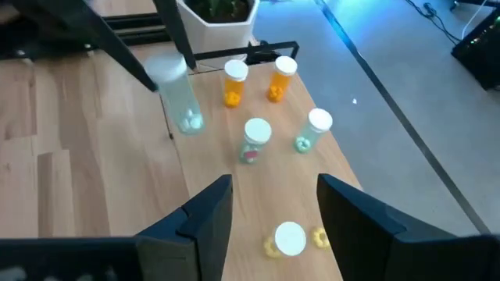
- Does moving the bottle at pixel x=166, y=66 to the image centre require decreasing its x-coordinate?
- No.
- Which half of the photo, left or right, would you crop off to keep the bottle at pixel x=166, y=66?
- Right.
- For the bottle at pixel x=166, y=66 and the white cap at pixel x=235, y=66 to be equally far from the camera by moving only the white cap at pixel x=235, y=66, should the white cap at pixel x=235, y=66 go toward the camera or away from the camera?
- Toward the camera.
